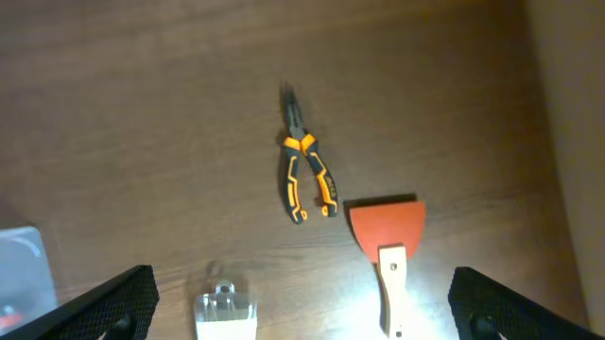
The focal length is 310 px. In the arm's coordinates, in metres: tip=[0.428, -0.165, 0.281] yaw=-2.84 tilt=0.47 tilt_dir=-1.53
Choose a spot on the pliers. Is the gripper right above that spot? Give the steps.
Pliers: at (299, 143)
Going straight down, the gripper lands at: (271, 203)
Error right in the picture ≈ 0.032 m
Error up in the picture ≈ 0.073 m
Picture right, in the arm's axes = (cos(yaw), sin(yaw)) = (cos(-2.84), sin(-2.84)) = (-0.955, -0.297)
Picture up, in the arm's axes = (-sin(yaw), cos(yaw)) = (0.297, -0.955)
Move = error right × picture right + error up × picture up = 0.032 × (-0.955, -0.297) + 0.073 × (0.297, -0.955) = (-0.009, -0.079) m
Target = tip + move = (0.428, -0.165) + (-0.009, -0.079) = (0.419, -0.244) m
Distance to move = √((-0.009)² + (-0.079)²) = 0.080 m
Lined up (within 0.02 m)? 0.080 ≥ 0.02, so no
